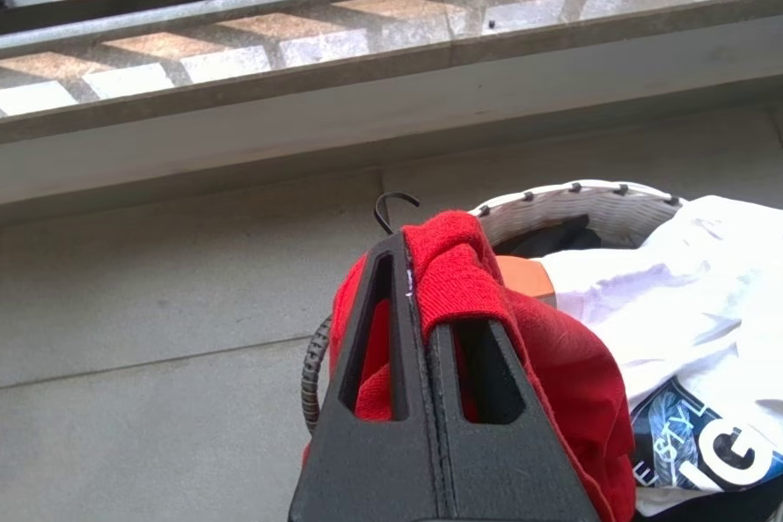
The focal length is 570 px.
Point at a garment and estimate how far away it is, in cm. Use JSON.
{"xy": [716, 305], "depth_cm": 43.8}
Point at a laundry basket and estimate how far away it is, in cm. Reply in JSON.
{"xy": [626, 207], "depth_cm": 50.3}
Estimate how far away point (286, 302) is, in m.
0.846
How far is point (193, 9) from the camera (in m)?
0.627
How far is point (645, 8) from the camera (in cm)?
61.1
